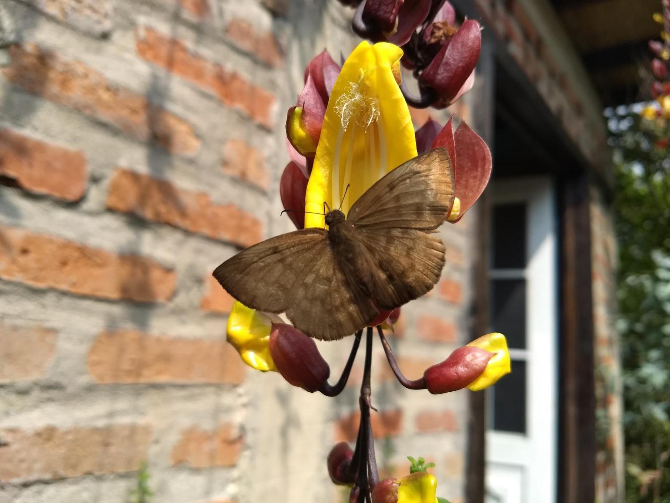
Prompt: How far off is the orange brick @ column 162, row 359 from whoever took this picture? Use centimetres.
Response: Approx. 95.2 cm

